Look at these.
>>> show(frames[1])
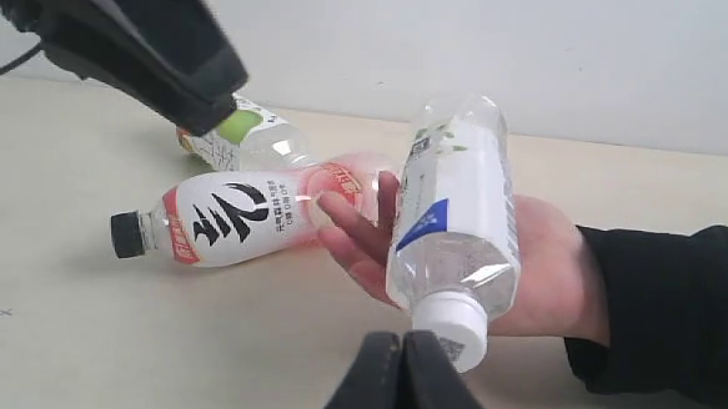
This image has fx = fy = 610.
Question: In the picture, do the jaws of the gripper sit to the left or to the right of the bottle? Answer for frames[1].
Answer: right

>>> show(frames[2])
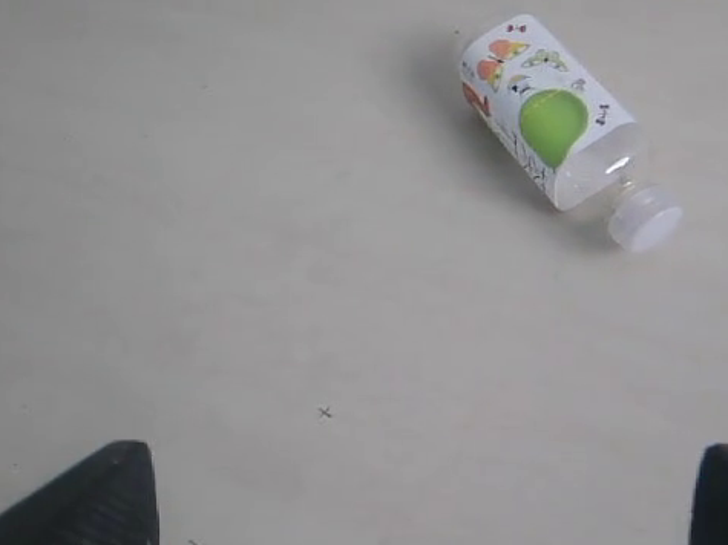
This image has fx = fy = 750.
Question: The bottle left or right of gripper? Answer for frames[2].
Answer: right

